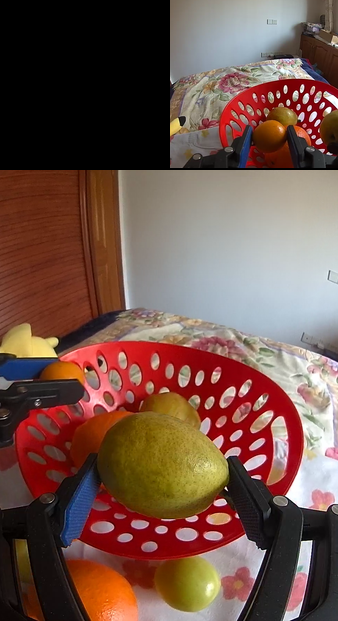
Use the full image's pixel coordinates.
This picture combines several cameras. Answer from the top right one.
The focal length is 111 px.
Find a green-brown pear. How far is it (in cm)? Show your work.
Location: (282, 115)
Opposite edges: (269, 111), (297, 122)
Size in pixels = √((297 − 269)² + (122 − 111)²) = 30 px
Actual size ≈ 6.1 cm
Depth = focal length × actual size / size in pixels = 111 × 6.1 / 30 = 22.6 cm
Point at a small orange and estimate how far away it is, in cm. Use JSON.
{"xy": [269, 137], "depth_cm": 10.2}
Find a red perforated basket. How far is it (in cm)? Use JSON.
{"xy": [289, 90], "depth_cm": 26.8}
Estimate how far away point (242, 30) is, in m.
1.406
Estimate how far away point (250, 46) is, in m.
1.643
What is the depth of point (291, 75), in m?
0.974
